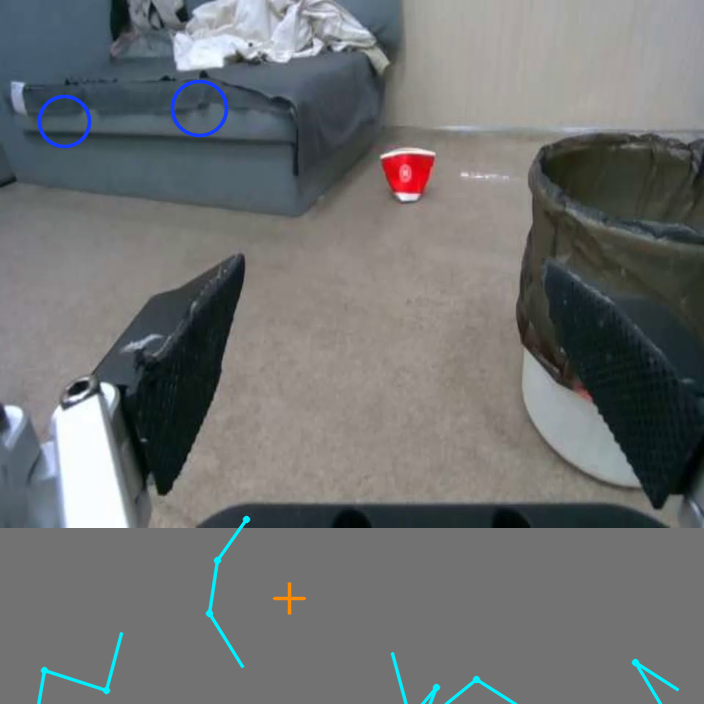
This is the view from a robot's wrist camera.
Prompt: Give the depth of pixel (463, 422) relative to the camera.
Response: 0.464 m

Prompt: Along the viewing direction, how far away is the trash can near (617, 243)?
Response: 0.316 m

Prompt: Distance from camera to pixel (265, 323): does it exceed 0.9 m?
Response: no

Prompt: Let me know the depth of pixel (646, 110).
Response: 1.291 m

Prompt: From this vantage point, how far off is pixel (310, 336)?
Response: 0.605 m

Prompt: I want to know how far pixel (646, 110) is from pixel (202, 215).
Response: 1.542 m

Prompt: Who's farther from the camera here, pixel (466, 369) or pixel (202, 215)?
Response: pixel (202, 215)

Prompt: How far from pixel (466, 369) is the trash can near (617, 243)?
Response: 0.262 m

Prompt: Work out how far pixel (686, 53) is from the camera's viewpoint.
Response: 1.204 m

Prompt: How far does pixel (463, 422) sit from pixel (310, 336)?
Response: 0.264 m

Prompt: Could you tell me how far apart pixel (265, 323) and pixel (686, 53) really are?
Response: 1.518 m

